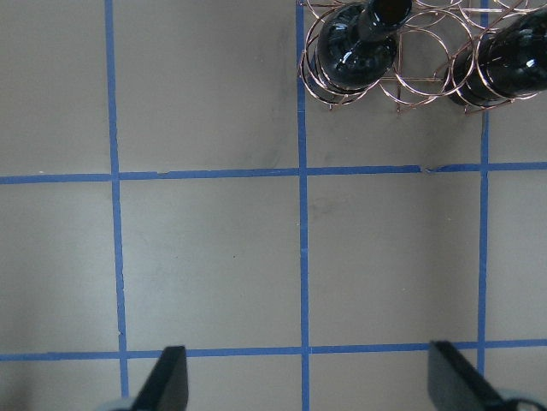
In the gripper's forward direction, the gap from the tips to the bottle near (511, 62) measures 8.4in.
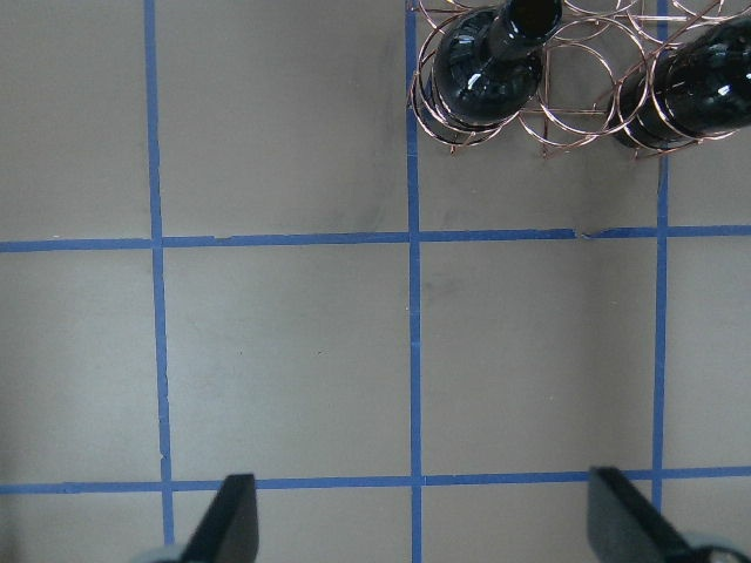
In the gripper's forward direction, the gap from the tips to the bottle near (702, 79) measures 8.4in.
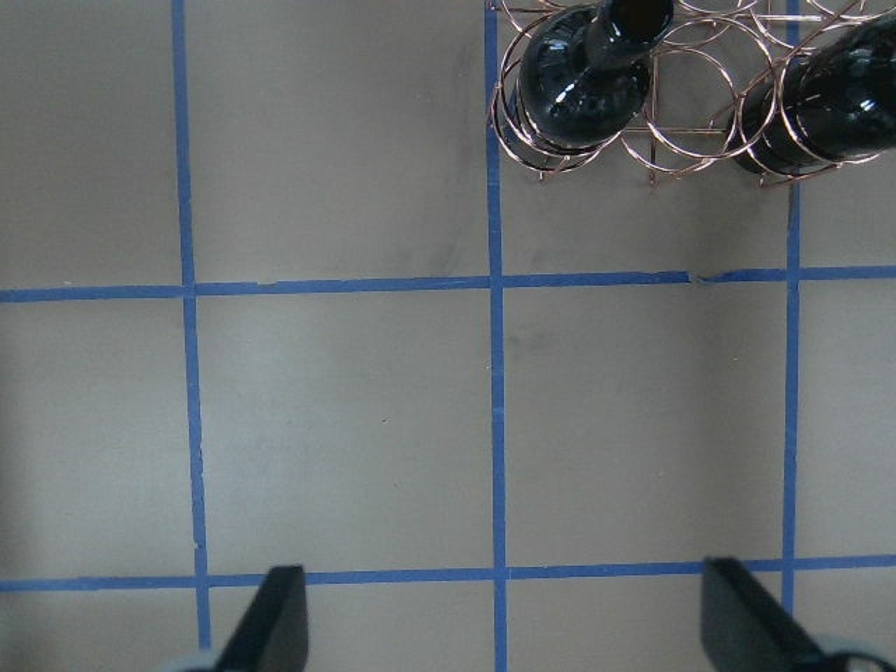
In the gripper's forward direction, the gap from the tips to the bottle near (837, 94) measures 8.4in.
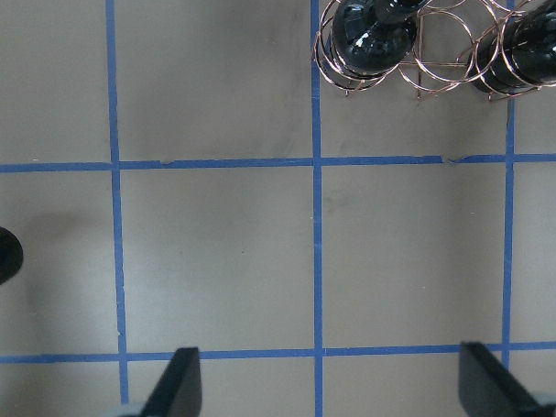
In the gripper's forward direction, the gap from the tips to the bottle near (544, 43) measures 8.4in.
